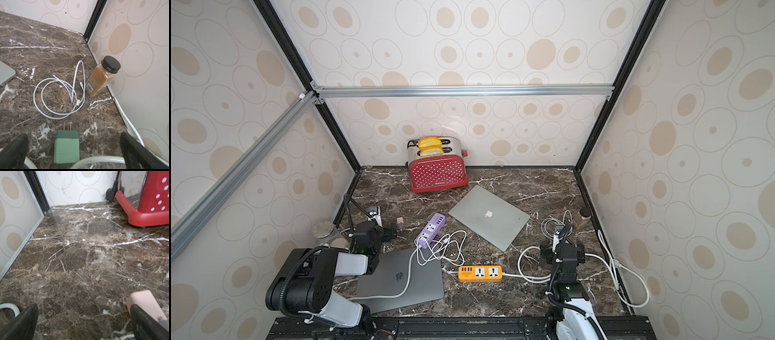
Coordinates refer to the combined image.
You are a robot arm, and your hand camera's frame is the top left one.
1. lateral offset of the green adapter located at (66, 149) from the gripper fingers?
1.4 centimetres left
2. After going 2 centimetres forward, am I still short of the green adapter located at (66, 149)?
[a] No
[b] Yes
b
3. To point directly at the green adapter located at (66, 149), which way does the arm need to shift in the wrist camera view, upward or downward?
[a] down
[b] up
a
